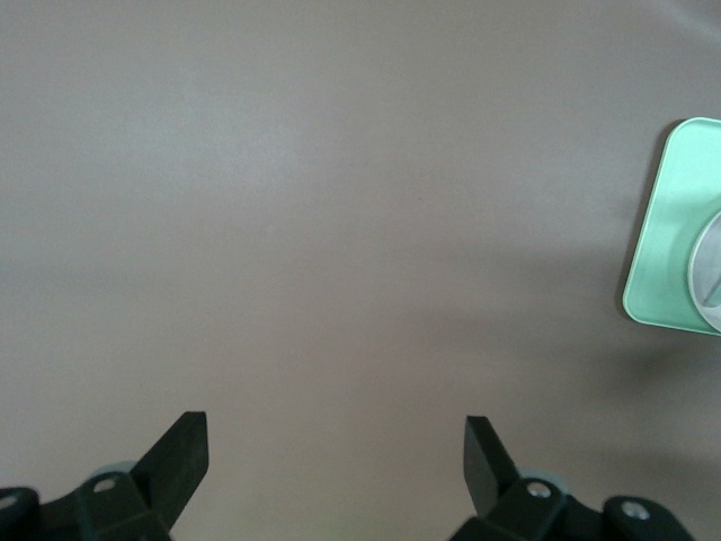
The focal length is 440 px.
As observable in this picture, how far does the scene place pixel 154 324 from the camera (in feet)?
1.95

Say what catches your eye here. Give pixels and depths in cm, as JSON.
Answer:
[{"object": "tray", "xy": [676, 225], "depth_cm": 56.5}]

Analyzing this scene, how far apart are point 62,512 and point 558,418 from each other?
2.085ft

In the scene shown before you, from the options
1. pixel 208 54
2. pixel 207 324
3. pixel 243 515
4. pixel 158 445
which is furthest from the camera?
pixel 243 515

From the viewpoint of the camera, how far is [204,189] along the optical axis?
564mm

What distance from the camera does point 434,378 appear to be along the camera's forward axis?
605mm

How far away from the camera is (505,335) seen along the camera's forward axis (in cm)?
59.4

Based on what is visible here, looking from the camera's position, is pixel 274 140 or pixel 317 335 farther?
pixel 317 335

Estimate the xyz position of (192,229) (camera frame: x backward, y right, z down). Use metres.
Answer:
(-0.572, -0.226, -0.060)

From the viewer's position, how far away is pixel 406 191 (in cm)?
56.3

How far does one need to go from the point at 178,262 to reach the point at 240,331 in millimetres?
124

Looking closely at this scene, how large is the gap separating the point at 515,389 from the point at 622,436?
6.83 inches

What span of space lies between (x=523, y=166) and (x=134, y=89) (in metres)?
0.50

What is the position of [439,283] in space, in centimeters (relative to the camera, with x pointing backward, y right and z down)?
(-58.3, 10.1, 1.1)

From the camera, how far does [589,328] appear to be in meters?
0.59

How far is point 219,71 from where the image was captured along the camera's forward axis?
1.769 feet

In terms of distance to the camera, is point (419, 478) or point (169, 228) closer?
point (169, 228)

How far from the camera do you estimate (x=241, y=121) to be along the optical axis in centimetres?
54.9
